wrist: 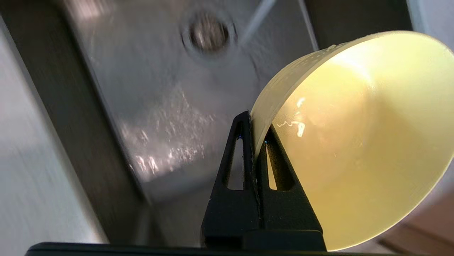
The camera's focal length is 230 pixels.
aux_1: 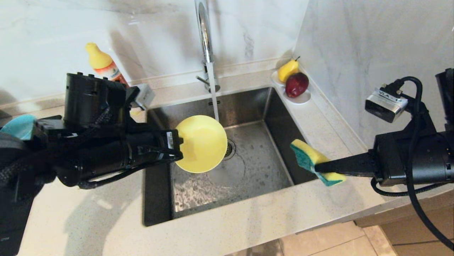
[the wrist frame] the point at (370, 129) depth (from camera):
165 millimetres
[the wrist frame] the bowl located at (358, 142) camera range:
170 millimetres
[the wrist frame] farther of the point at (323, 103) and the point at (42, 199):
the point at (42, 199)
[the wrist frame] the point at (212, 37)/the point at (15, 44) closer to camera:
the point at (15, 44)
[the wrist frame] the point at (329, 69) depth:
150 millimetres
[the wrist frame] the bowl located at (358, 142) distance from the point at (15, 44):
315 millimetres
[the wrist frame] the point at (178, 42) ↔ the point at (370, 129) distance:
376 millimetres
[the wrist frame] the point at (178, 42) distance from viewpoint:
439 millimetres
